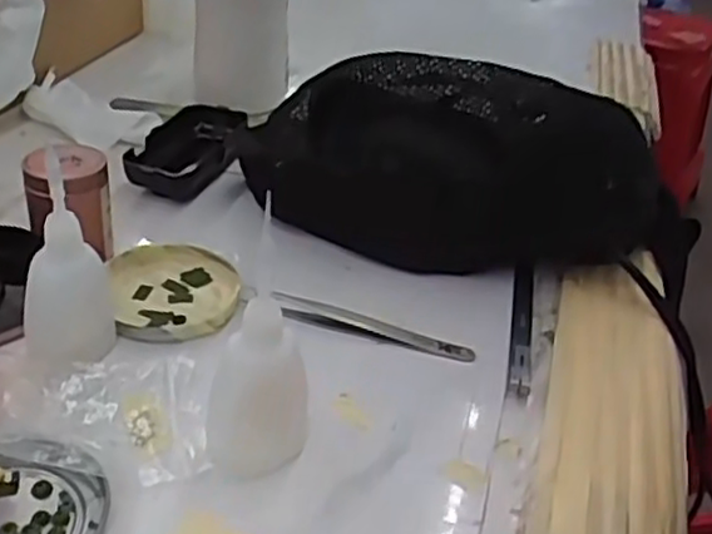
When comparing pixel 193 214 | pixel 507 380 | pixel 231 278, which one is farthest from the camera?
pixel 193 214

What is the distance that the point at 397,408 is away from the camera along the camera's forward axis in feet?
1.323

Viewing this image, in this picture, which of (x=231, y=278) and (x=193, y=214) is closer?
(x=231, y=278)

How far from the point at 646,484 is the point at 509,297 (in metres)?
0.139

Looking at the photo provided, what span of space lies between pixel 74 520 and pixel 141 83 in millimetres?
456

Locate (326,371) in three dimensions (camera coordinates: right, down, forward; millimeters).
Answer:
(-15, 52, 416)

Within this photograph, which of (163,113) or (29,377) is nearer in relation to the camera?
(29,377)

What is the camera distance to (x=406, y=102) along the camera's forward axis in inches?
20.15

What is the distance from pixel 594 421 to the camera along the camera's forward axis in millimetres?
401

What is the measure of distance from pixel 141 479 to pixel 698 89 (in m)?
1.948

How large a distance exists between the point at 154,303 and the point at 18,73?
253mm

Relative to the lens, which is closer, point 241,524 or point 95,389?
point 241,524

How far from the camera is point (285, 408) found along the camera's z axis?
0.350 m

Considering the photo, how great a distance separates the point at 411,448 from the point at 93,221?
217mm

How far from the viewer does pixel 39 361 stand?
37.9 cm

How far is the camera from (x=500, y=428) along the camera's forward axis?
398 mm

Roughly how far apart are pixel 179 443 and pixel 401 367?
0.413 ft

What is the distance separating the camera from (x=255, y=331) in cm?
32.7

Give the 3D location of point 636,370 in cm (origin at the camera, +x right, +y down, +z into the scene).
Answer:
(14.4, 5.3, 43.6)

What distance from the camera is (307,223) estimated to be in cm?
51.2

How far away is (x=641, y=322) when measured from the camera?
0.467m

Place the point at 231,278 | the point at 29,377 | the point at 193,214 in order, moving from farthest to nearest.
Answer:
the point at 193,214, the point at 231,278, the point at 29,377

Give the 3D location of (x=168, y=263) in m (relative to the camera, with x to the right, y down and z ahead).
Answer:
(-0.109, -0.002, 0.480)
